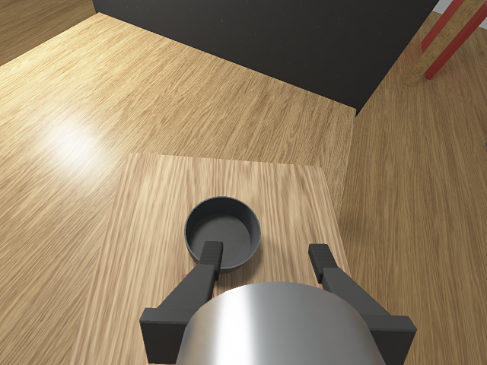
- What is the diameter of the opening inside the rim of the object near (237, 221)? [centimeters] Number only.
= 10.5
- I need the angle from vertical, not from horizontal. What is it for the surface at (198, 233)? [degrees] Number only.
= 90
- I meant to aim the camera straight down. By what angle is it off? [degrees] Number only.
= 34
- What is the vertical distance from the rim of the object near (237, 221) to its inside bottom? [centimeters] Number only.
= 4.8
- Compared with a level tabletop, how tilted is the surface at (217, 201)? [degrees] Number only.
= 87
